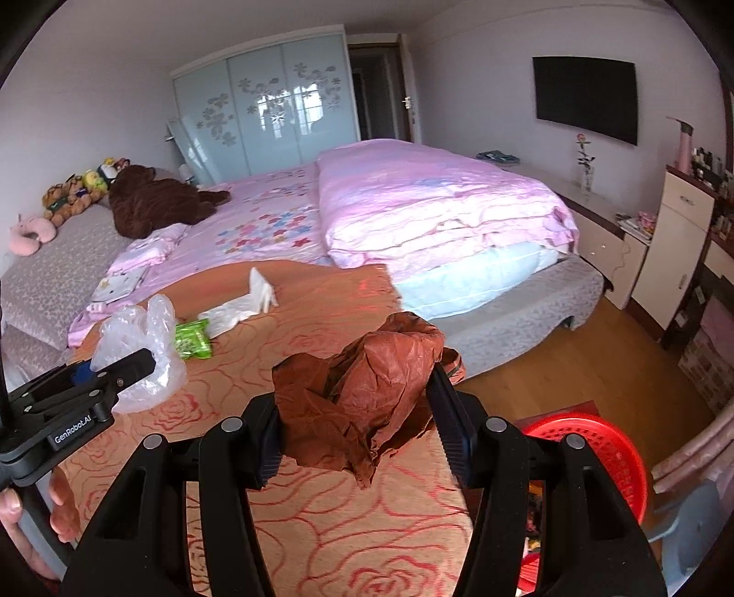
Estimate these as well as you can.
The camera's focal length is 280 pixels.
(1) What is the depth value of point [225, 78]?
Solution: about 230.6 centimeters
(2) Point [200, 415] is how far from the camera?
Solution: about 24.2 centimeters
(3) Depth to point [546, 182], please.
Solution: about 146.8 centimeters
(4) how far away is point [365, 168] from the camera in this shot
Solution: about 106.1 centimeters
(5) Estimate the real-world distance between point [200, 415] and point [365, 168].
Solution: about 106.6 centimeters
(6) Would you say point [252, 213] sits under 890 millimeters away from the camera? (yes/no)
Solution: no
